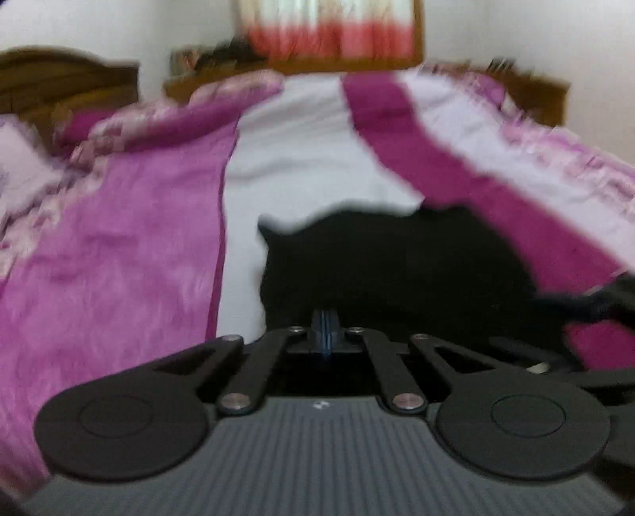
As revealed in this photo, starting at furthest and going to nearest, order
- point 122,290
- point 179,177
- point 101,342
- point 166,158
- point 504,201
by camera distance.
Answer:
point 166,158
point 179,177
point 504,201
point 122,290
point 101,342

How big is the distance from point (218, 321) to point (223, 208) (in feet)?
0.73

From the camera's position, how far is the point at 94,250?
1.046ft

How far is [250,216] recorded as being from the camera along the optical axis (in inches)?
14.74

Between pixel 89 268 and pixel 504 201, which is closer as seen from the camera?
pixel 89 268

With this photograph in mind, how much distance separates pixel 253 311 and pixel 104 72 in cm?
184.9

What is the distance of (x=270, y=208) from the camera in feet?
1.29

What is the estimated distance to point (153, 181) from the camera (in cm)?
53.9

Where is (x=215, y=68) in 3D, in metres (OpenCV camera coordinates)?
(-0.911, -1.517, 2.086)

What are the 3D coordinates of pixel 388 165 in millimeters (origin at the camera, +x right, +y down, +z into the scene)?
(121, -145, 513)

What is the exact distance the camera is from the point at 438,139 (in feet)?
2.03

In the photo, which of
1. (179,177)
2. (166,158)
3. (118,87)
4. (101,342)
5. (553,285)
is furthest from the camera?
(118,87)

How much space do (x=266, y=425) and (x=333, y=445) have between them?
14 millimetres

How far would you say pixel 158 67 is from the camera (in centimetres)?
184.8

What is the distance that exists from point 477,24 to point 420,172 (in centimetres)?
296.3

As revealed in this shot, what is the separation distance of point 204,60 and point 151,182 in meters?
2.22

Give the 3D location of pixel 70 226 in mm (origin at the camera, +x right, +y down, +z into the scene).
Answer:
(-447, -33, 381)

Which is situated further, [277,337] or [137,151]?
[137,151]

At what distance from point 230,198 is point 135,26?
86.67 inches

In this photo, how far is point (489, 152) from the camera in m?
0.54

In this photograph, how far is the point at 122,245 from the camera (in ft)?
1.10

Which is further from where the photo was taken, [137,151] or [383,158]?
[137,151]

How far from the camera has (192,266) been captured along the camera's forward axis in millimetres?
287
